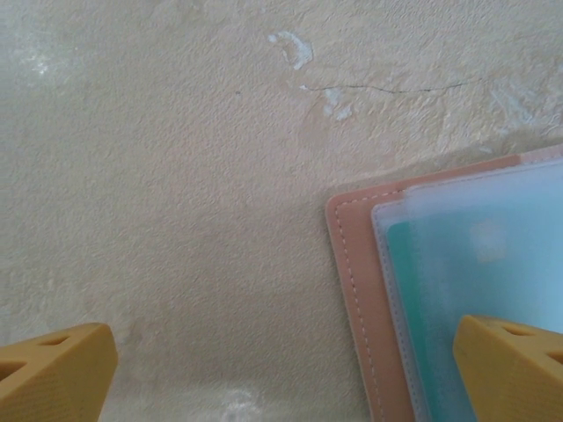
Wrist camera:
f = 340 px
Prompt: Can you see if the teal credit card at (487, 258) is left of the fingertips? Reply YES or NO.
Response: NO

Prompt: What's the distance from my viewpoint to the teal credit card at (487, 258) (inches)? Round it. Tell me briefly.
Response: Approximately 4 inches.

